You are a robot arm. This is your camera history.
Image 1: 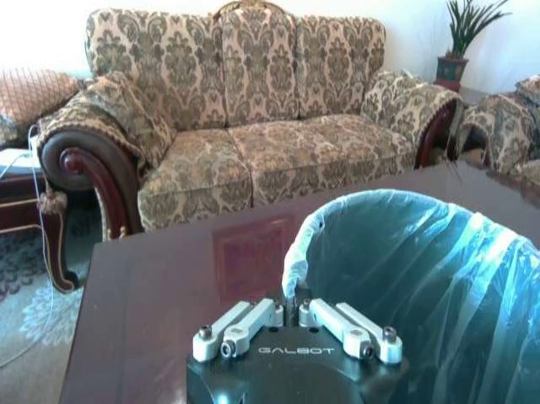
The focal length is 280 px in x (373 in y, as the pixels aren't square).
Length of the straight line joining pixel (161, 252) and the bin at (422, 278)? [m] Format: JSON {"value_m": 0.72}
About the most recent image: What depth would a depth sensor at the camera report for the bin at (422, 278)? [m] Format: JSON {"value_m": 0.29}
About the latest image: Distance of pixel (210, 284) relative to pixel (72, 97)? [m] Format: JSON {"value_m": 1.31}
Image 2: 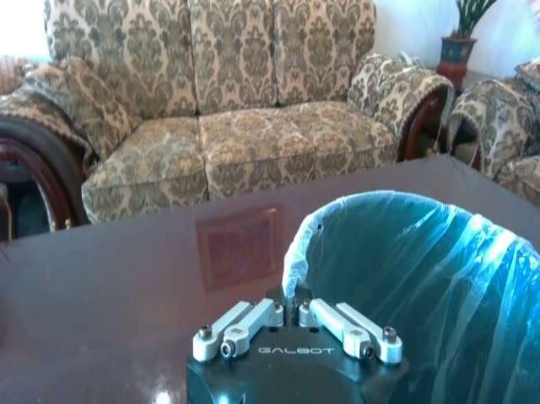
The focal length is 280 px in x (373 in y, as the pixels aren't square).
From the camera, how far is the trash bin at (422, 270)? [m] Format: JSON {"value_m": 0.30}
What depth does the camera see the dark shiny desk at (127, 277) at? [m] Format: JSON {"value_m": 0.68}
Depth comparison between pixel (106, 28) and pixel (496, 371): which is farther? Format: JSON {"value": "pixel (106, 28)"}
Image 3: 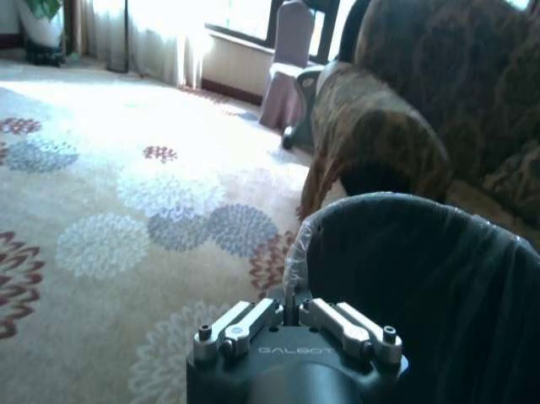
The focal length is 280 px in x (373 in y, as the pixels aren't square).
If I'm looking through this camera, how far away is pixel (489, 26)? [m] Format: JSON {"value_m": 0.97}
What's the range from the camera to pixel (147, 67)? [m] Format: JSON {"value_m": 2.56}
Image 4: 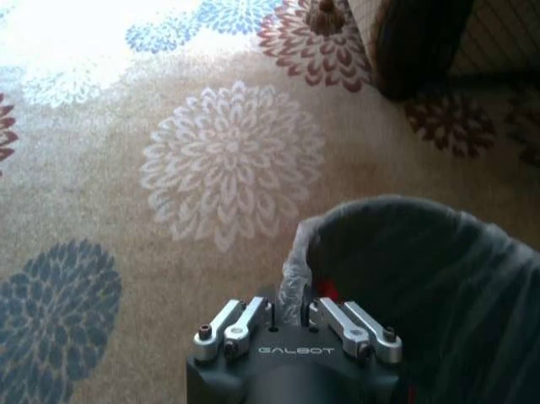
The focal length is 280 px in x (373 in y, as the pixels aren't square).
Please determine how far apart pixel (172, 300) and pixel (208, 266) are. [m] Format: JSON {"value_m": 0.08}
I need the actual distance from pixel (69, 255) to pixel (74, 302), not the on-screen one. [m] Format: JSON {"value_m": 0.09}
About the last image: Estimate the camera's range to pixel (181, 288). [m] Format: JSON {"value_m": 0.54}
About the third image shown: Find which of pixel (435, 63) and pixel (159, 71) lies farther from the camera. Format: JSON {"value": "pixel (159, 71)"}
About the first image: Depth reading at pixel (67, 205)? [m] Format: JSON {"value_m": 1.17}
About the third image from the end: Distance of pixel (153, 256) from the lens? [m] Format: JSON {"value_m": 0.74}
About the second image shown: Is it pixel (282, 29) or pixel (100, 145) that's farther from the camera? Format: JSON {"value": "pixel (282, 29)"}
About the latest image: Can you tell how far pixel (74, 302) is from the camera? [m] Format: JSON {"value_m": 0.53}
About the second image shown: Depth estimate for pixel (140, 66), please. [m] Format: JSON {"value_m": 1.55}
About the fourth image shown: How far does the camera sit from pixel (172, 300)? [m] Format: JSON {"value_m": 0.53}
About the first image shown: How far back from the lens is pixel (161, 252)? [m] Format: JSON {"value_m": 0.81}
